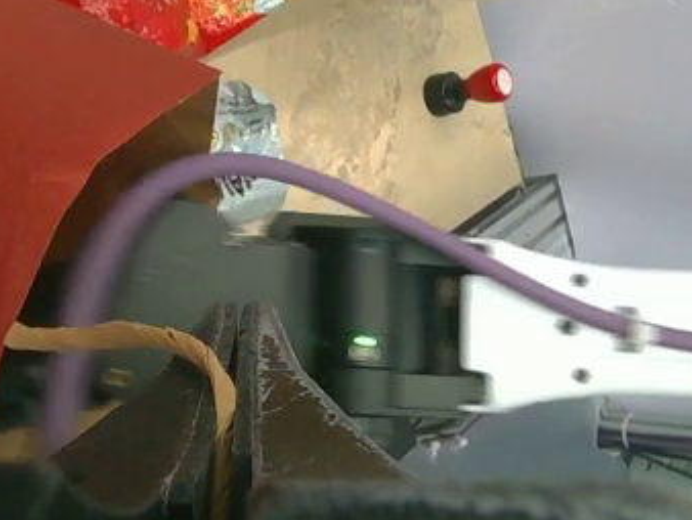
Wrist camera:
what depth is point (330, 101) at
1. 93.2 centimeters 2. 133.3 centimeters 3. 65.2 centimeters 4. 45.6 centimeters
3
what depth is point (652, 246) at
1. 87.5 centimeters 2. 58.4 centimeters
1
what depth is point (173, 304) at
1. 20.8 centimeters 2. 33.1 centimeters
1
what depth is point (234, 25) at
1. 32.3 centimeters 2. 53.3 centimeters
2
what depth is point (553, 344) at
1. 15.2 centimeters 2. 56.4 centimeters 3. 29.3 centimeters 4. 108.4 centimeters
3
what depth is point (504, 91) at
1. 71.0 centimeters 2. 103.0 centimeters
1
